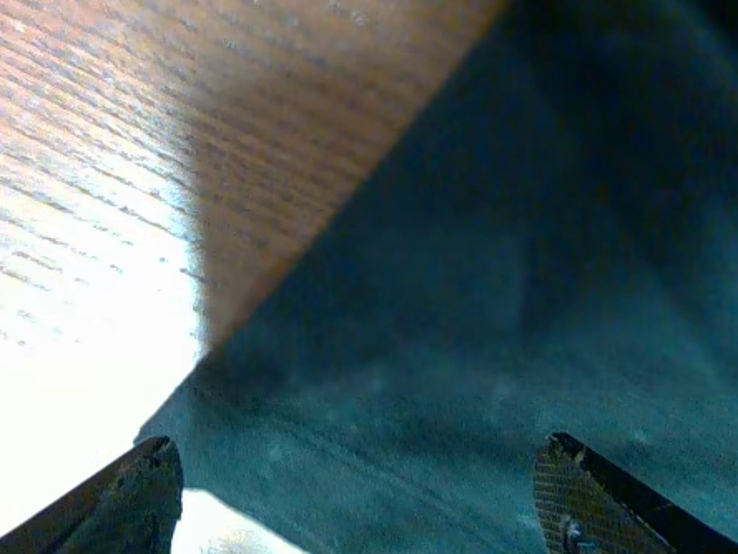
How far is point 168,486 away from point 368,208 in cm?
6.2

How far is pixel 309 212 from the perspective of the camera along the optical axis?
0.107 meters

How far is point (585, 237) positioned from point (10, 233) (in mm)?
116

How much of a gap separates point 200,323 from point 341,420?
0.038 m

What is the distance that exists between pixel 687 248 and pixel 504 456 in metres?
0.061

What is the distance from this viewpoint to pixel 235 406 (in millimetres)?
121

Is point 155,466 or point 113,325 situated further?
point 113,325

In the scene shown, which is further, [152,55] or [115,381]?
[115,381]

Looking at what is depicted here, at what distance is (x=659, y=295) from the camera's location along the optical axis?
0.115m

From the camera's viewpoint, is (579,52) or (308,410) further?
(308,410)

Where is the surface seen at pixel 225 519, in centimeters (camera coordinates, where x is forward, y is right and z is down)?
(13.2, -3.5, 6.0)

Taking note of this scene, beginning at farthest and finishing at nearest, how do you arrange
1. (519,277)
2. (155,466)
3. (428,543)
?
1. (428,543)
2. (519,277)
3. (155,466)

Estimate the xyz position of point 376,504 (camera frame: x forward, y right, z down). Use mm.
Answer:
(132, 2, 56)

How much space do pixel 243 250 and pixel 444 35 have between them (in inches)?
2.21

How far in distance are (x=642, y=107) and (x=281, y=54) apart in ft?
0.224

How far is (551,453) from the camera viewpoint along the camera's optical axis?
0.296 ft

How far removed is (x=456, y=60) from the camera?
0.323 feet

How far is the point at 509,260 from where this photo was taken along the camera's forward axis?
0.112 meters

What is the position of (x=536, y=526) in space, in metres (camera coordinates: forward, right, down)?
(0.136, 0.042, 0.063)

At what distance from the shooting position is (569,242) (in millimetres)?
111

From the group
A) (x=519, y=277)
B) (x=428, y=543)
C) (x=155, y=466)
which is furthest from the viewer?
(x=428, y=543)

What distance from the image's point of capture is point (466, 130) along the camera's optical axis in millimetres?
103

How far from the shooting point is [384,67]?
0.323 ft
